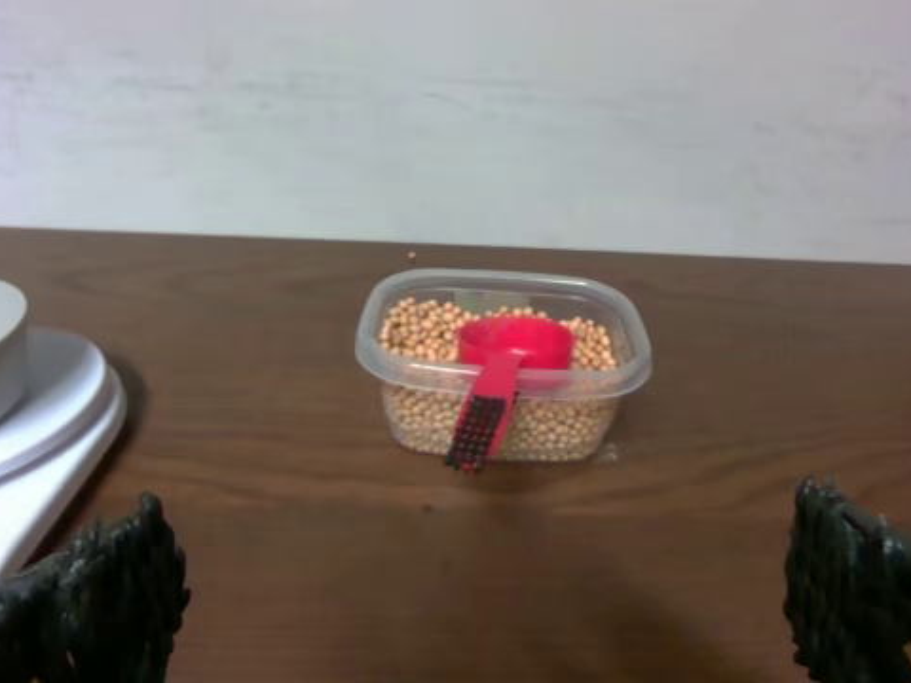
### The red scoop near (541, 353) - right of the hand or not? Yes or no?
Yes.

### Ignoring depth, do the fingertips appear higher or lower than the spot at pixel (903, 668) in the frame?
Higher.

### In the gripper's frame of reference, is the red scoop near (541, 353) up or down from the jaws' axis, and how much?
77 millimeters down.

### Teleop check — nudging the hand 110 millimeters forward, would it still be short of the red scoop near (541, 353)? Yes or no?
Yes.

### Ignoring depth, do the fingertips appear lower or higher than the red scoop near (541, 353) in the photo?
Lower.

